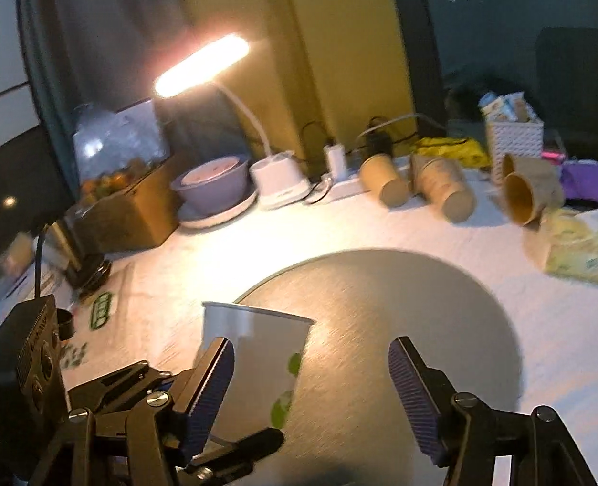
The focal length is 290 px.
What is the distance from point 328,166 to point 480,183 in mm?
286

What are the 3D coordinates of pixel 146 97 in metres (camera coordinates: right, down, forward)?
(-0.366, -0.353, 0.572)

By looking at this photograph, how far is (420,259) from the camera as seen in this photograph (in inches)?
12.81

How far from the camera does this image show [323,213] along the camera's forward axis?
49.2cm

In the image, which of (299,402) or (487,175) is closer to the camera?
(299,402)

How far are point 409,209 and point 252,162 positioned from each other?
1.122 feet

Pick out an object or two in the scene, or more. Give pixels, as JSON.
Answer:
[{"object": "tabletop", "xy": [578, 333]}]

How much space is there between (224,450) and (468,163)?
534 millimetres

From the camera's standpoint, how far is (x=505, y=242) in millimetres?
306

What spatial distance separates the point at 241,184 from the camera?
0.557m

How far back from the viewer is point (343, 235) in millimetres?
420

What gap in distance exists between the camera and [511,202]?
1.125 feet

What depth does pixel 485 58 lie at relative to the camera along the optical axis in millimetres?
444

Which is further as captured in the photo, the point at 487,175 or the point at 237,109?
the point at 237,109

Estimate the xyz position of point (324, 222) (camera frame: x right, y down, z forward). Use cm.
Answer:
(4.0, -3.2, 46.4)

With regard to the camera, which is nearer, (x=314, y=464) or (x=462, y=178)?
(x=314, y=464)

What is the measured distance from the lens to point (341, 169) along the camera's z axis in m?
0.516

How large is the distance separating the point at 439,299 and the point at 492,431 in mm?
236
